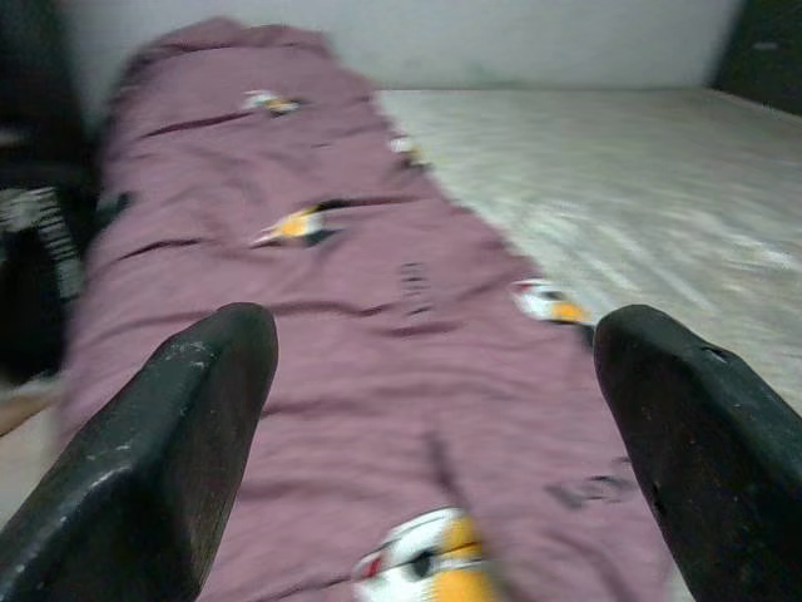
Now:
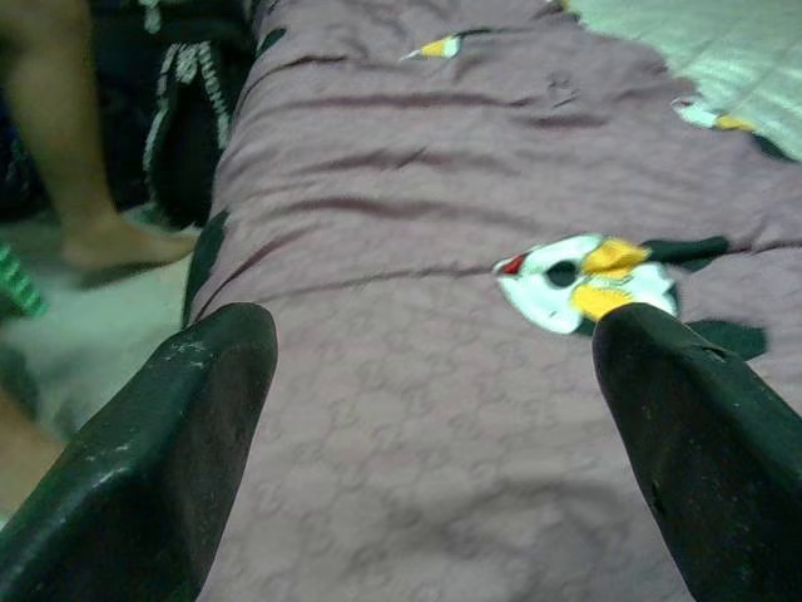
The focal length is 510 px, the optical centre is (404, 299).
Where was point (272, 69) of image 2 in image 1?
[122, 255]
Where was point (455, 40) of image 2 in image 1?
[313, 215]
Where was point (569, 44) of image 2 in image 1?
[423, 219]
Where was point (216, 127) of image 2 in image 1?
[56, 274]
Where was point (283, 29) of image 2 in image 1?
[133, 194]
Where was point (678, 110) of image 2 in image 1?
[516, 298]
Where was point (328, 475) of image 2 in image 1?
out of view
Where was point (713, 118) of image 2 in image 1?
[548, 305]
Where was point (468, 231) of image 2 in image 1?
[331, 514]
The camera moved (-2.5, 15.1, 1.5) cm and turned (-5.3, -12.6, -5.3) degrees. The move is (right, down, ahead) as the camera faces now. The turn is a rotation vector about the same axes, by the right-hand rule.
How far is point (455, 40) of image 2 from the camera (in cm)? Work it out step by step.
Match in image 1: (313, 215)
Lens distortion: small
Without the rotation = (313, 215) rotated by (5.3, 12.6, 5.3) degrees = (436, 164)
Shift in y = 164 - 40 = 124 px
Pixels from centre = 164 - 299 = -135 px
Depth = (focal length * move down - pixels from centre * move ahead) / shift = (510 * 15.1 - (-135) * 1.5) / 124 = (7701 - (-202.5)) / 124 = 7903.5 / 124 = 63.7 cm
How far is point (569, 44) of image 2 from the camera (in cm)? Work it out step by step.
Match in image 1: (423, 219)
Lens distortion: small
Without the rotation = (423, 219) rotated by (5.3, 12.6, 5.3) degrees = (550, 174)
Shift in y = 174 - 44 = 130 px
Pixels from centre = 174 - 299 = -125 px
Depth = (focal length * move down - pixels from centre * move ahead) / shift = (510 * 15.1 - (-125) * 1.5) / 130 = (7701 - (-187.5)) / 130 = 7888.5 / 130 = 60.7 cm
